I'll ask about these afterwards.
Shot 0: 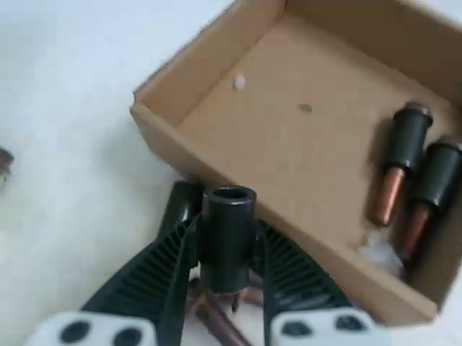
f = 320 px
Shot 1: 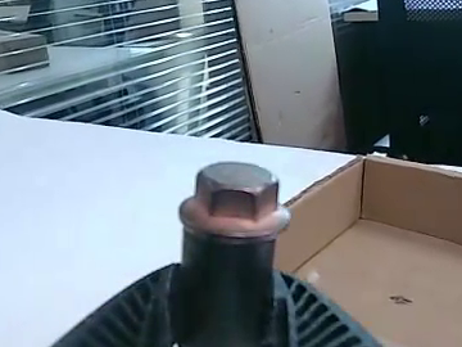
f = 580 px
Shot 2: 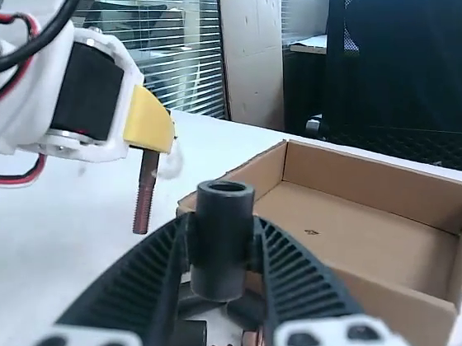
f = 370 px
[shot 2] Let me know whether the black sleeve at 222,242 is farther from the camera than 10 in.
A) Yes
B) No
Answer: B)
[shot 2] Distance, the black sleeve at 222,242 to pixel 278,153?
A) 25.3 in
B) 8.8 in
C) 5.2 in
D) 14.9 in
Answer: B)
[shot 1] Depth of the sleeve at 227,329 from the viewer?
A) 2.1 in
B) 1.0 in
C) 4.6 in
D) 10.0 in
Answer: C)
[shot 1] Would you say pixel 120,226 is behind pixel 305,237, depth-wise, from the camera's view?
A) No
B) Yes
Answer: B)
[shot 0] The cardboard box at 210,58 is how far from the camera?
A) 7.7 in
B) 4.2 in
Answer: A)
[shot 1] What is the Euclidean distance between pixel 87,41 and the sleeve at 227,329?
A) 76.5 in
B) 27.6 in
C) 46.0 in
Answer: C)
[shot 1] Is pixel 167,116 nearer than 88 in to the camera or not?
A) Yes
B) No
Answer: A)
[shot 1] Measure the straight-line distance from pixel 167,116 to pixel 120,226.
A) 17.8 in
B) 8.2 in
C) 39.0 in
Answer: C)
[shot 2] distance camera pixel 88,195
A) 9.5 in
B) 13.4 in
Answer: B)
